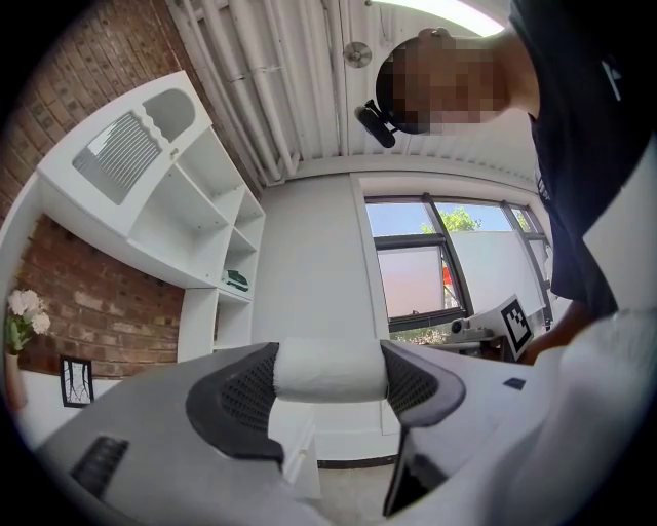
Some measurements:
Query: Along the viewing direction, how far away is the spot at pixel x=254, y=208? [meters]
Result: Close to 1.021 meters.
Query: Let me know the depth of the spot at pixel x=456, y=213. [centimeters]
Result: About 170.5 centimeters from the camera.
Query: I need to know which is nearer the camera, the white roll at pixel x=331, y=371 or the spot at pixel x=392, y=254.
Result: The white roll at pixel x=331, y=371 is closest.
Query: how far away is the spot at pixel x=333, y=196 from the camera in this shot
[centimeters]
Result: That's 157.0 centimeters.
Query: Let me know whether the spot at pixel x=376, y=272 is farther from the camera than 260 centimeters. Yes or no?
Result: No.
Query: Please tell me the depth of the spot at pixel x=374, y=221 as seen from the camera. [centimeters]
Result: About 176.7 centimeters.
